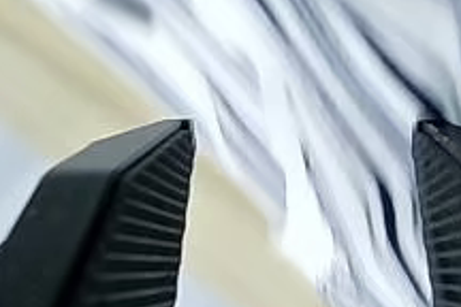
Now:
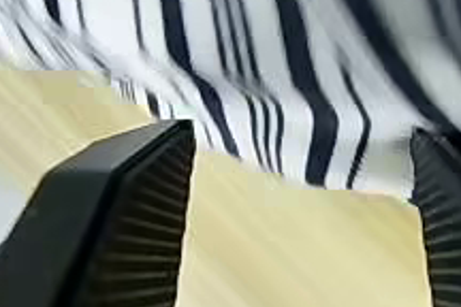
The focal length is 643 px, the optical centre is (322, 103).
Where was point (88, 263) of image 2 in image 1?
on the gripper
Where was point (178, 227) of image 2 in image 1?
on the gripper
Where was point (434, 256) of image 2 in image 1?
on the gripper
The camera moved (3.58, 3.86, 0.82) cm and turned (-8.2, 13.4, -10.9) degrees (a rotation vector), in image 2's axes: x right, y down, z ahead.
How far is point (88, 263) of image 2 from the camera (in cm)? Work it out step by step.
Match in image 1: it moves with the camera, so can't triangulate
Depth ≈ 6.1 cm
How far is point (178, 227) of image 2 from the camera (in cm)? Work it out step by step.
Match in image 1: it moves with the camera, so can't triangulate
Depth ≈ 8.8 cm
